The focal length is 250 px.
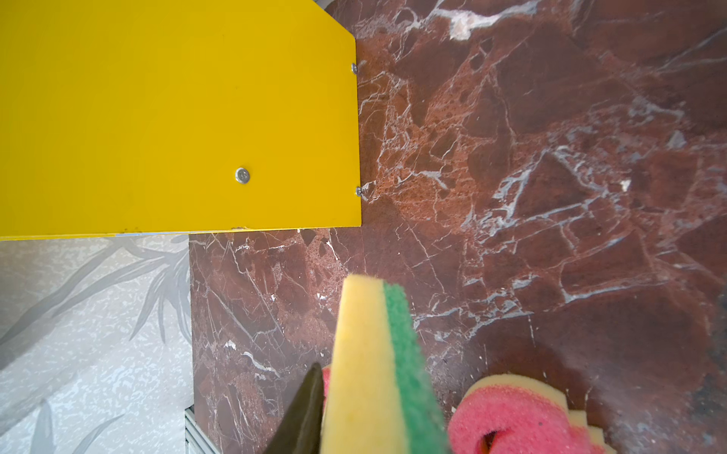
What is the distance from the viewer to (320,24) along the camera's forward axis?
0.816 ft

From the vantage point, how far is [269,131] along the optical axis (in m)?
0.202

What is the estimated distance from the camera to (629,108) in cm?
15.6

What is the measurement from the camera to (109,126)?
130 millimetres

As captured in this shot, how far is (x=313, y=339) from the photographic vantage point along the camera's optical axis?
34.9cm

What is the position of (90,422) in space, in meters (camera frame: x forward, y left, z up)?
(0.556, 0.575, -0.394)

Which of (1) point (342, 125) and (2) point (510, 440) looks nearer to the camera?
(2) point (510, 440)

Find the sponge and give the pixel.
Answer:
[377,373]

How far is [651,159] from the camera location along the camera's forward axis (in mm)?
151

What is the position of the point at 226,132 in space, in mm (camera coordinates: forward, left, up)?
(176, 87, 62)

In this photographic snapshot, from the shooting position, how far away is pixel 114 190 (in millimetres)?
131

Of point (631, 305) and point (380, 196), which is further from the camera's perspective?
point (380, 196)

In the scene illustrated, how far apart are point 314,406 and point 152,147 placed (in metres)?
0.154

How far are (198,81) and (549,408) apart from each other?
0.294 m

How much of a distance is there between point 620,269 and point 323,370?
0.289 metres

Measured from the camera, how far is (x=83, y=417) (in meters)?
0.548

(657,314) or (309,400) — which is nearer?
(309,400)

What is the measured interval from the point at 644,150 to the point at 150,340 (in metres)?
0.890
